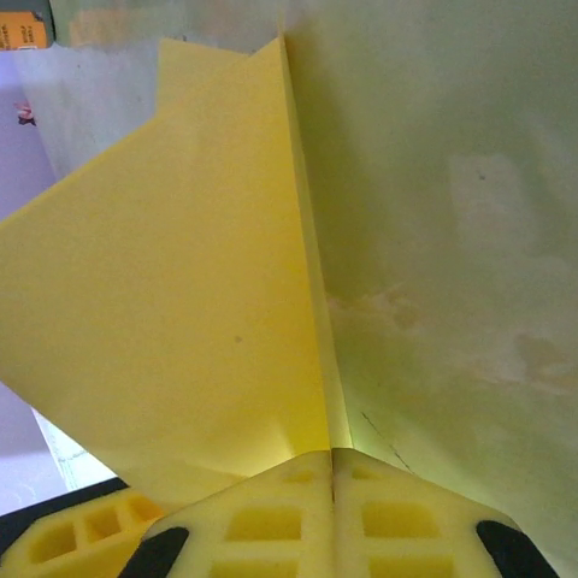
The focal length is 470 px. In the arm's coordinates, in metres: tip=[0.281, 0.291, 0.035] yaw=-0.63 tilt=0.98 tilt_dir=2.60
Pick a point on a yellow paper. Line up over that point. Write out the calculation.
Yellow paper: at (140, 301)
Spot straight below the gripper: (416, 424)
Offset right in the picture ≈ -0.048 m
Offset up in the picture ≈ 0.024 m
Picture right, in the arm's axes = (cos(yaw), sin(yaw)) = (cos(-0.63), sin(-0.63)) = (0.808, -0.589)
Picture up, in the arm's axes = (-sin(yaw), cos(yaw)) = (0.589, 0.808)
Move = offset right · picture right + offset up · picture up = -0.048 · (0.808, -0.589) + 0.024 · (0.589, 0.808) = (-0.025, 0.048) m
Goal = tip + move = (0.281, 0.291) + (-0.025, 0.048) = (0.256, 0.339) m
Length of the move = √((-0.025)² + 0.048²) = 0.054 m
Lined up before the move (within 0.02 m)? 0.054 ≥ 0.02, so no
